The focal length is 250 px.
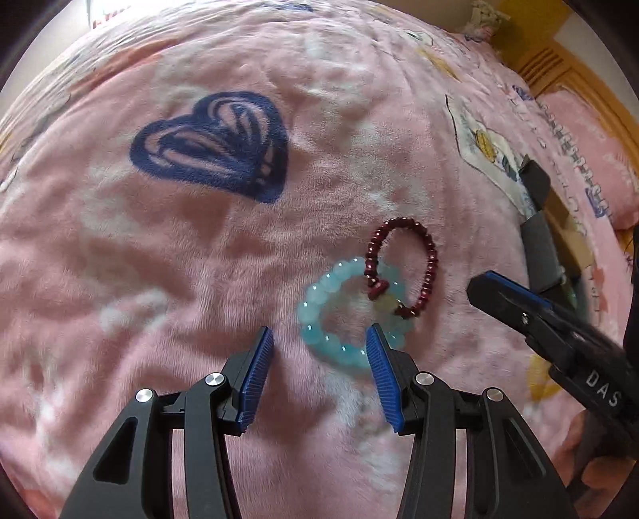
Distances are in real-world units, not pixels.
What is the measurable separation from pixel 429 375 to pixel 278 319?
80 mm

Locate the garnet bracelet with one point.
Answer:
[403,268]

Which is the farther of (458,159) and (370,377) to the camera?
(458,159)

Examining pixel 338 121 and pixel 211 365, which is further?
pixel 338 121

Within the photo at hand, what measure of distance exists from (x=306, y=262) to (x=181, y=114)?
0.157m

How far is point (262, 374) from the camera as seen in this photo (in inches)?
3.81

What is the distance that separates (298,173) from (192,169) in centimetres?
7.1

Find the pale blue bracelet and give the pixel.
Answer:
(352, 315)

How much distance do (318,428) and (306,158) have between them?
170mm

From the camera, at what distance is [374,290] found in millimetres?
136

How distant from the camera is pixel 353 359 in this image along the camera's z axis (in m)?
0.129

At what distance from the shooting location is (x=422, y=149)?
0.179 meters

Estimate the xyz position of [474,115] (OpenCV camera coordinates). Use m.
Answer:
(0.247, -0.250, 0.267)

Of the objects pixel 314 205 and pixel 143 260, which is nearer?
pixel 143 260

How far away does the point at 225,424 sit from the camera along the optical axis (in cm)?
6.3

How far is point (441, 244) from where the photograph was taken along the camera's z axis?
165 mm

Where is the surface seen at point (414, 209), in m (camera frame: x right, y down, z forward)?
(0.072, -0.048, 0.167)

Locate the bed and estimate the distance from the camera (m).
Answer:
(160,260), 0.116 m

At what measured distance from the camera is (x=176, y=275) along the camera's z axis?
11.8 cm

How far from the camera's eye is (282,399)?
11.4 cm
